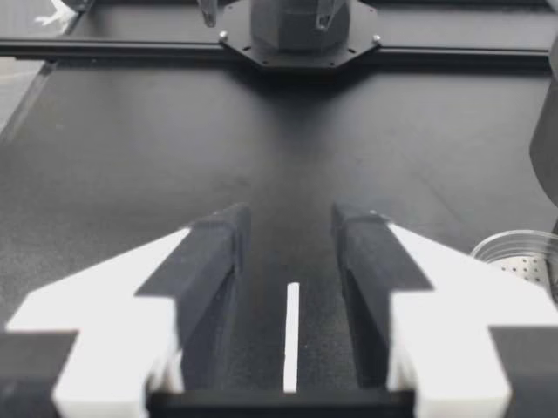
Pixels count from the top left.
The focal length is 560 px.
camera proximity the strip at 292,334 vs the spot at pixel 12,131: The strip at 292,334.
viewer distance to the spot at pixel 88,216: 51.3 centimeters.
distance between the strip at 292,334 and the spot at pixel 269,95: 32.4 centimeters.
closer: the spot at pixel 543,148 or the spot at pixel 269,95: The spot at pixel 543,148.
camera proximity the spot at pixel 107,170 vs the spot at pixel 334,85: The spot at pixel 107,170.
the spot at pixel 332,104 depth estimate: 63.8 centimeters.
